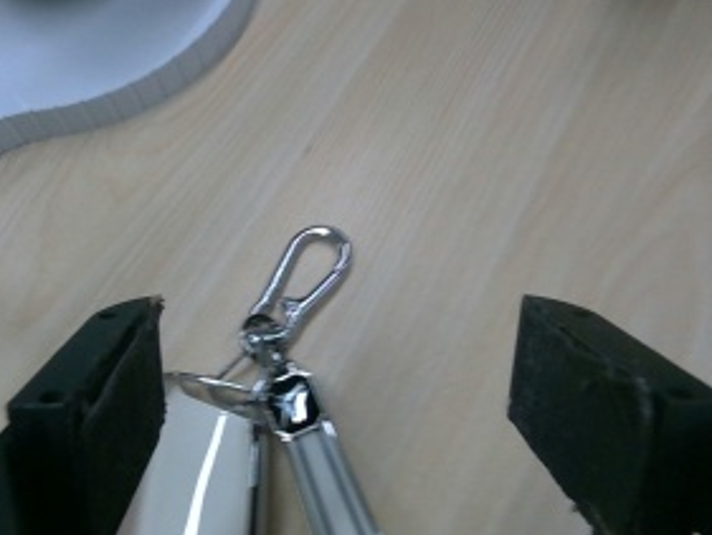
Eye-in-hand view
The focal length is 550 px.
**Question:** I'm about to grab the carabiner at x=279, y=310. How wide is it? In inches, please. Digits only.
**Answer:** 0.7

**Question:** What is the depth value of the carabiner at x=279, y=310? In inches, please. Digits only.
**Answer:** 7.4

